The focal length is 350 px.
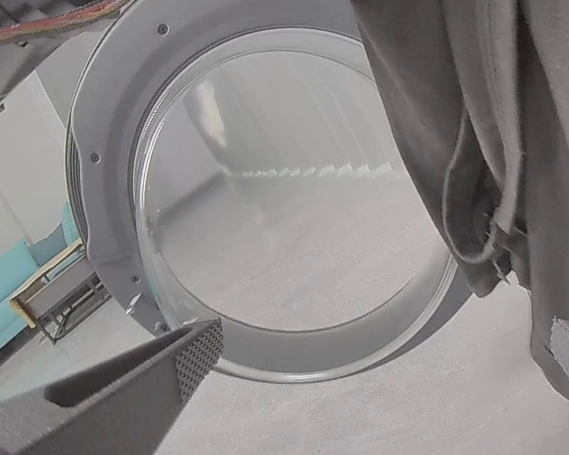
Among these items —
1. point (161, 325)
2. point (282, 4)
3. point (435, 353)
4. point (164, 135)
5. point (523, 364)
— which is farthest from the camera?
point (435, 353)

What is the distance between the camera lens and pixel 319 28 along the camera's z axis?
26.5 centimetres

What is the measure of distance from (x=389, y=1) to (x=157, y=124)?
248mm

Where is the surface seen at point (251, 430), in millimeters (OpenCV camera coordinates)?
(-92, 462, 794)

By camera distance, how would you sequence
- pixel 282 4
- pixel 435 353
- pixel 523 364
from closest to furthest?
pixel 282 4 → pixel 523 364 → pixel 435 353

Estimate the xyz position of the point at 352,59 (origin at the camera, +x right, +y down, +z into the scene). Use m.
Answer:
(0.053, -0.141, 0.272)

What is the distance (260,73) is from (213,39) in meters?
0.049

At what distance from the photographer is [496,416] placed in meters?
0.469

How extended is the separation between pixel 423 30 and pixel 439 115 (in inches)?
1.37

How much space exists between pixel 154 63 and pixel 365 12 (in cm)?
23.0

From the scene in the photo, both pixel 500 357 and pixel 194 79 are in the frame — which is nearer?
pixel 194 79

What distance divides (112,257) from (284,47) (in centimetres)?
26.1

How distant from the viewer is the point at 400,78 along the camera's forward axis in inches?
4.79

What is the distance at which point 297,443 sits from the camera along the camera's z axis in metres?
0.690

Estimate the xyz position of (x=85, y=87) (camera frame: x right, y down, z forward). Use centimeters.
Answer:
(-18.4, -11.4, 29.2)

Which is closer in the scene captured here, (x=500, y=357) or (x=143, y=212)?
(x=143, y=212)

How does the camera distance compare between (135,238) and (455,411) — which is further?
(455,411)

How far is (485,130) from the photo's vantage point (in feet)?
0.357

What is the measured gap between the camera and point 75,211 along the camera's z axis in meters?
0.360

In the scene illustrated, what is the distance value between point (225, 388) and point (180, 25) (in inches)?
36.83

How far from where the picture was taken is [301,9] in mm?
259

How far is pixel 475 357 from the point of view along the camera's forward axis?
0.578m

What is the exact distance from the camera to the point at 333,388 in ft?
2.455
